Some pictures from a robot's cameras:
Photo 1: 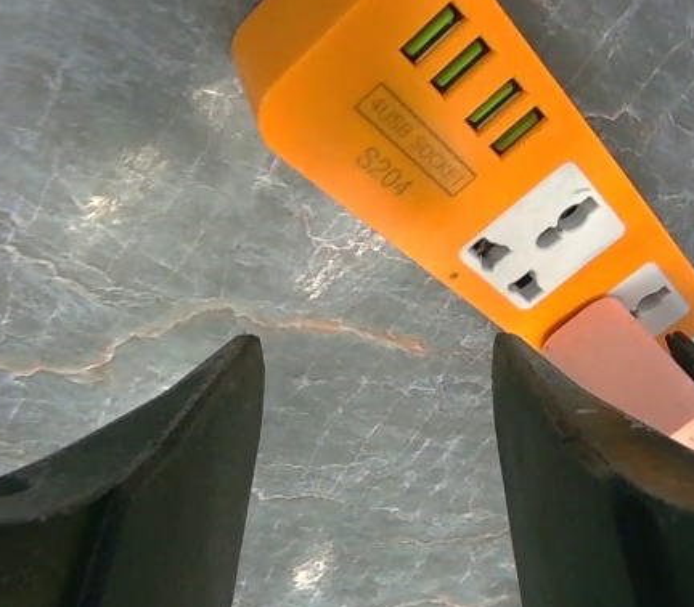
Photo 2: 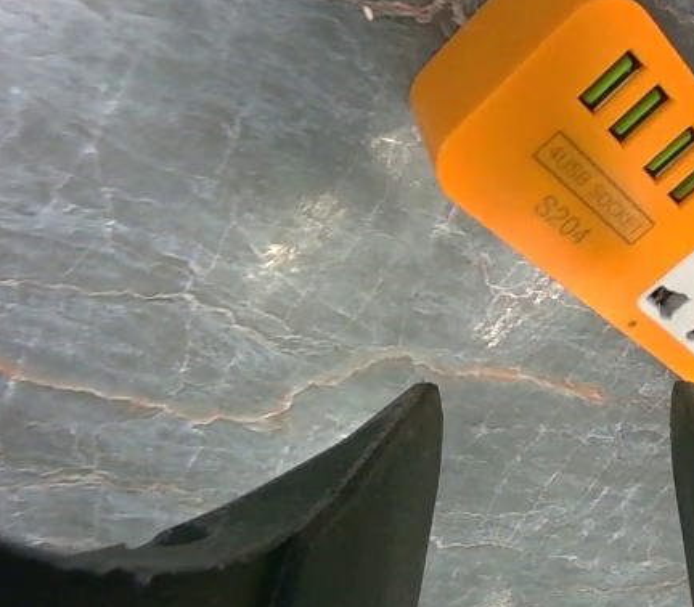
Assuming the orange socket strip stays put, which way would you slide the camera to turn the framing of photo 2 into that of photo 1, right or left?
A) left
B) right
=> B
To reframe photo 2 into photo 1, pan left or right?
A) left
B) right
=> B
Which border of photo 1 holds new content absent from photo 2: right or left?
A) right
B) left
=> A
